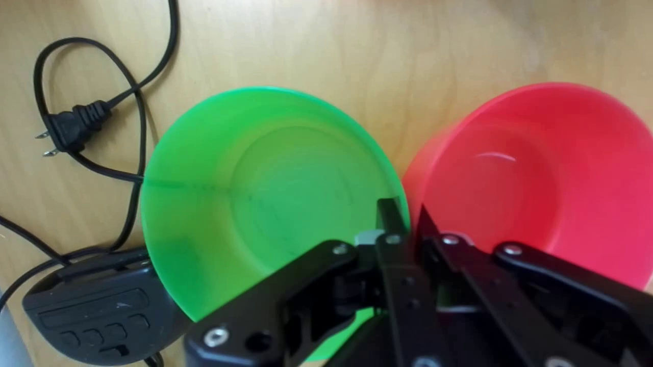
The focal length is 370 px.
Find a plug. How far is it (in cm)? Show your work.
Position in the image: (73, 125)
Endpoints: (68, 111), (81, 149)
Span in pixels = √((81 − 68)² + (149 − 111)²) = 40 px
Actual span ≈ 2.4 cm
Depth = focal length × actual span ÷ span in pixels = 370 × 2.4 ÷ 40 = 22.2 cm
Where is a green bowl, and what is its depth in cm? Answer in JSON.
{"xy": [271, 175], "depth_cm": 20.4}
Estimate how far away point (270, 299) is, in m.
0.097
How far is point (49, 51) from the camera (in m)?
0.228
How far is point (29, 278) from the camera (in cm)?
27.0
